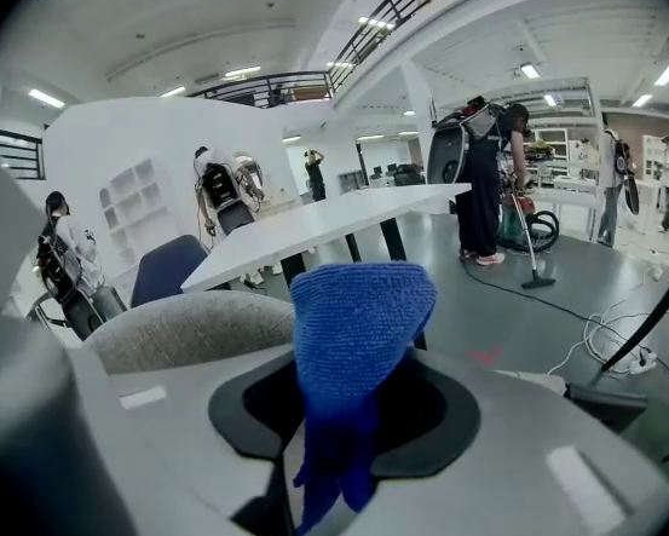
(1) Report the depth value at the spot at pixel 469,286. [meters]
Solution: about 1.08 m
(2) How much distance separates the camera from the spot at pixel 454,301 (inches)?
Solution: about 40 in
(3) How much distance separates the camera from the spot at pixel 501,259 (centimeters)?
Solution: about 114 cm
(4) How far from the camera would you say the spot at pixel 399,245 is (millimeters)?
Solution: about 555 mm
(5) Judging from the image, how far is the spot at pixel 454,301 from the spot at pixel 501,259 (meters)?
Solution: about 0.66 m
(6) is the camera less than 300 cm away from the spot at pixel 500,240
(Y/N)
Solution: Y
